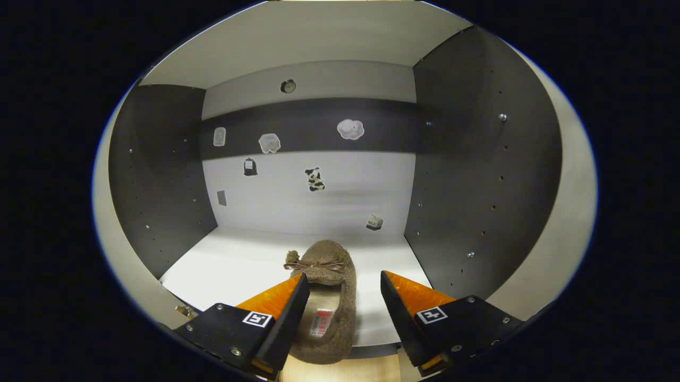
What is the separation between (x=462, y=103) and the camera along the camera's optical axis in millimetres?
134

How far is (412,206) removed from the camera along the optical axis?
347 mm

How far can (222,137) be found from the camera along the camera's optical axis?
1.001 ft

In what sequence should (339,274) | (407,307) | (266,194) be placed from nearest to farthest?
(407,307) < (339,274) < (266,194)

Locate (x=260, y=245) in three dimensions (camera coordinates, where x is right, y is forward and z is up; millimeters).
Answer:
(-188, 347, -134)

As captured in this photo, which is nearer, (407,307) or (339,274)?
(407,307)

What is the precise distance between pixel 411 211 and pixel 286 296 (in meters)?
0.32

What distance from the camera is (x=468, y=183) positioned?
0.512 feet

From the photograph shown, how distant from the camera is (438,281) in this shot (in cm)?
19.6

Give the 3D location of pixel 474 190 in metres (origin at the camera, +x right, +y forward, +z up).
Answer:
(0.145, 0.143, 0.006)

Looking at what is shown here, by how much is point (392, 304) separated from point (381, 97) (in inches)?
14.26

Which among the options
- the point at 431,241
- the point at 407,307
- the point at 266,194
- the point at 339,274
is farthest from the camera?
the point at 266,194

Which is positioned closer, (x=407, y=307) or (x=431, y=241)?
(x=407, y=307)

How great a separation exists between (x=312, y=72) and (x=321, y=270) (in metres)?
0.39

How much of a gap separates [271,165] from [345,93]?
0.746 feet

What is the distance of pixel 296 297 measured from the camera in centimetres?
10.1

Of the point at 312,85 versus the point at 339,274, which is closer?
the point at 339,274

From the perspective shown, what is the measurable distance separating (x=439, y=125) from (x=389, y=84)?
154 mm

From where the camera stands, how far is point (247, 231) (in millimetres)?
398

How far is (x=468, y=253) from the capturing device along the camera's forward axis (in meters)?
0.14

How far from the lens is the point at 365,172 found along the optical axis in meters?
0.34

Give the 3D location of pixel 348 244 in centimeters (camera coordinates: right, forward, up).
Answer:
(1.6, 36.8, -12.5)

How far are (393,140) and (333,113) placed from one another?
5.23 inches
